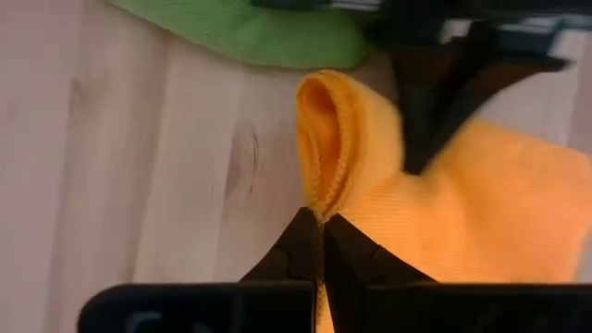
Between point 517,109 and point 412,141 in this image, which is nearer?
point 412,141

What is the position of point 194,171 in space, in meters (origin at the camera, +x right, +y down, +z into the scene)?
(-0.057, 0.002, 0.169)

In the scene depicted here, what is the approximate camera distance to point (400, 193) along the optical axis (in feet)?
0.523

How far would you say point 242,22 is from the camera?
0.511 feet

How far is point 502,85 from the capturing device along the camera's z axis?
12.8 centimetres

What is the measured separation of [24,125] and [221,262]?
0.428 feet

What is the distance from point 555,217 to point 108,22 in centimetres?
27.6

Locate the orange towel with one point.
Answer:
[318,200]

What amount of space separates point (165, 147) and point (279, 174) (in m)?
0.066

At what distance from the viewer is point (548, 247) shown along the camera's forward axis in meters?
0.175

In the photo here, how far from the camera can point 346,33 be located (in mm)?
161

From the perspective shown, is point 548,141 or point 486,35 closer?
point 486,35

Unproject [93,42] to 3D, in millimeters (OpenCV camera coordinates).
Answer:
(-110, -68, 162)

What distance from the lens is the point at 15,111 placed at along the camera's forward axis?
161mm

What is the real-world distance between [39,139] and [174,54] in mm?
87

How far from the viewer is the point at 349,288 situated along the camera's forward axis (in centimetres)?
7.0

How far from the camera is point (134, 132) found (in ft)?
0.544
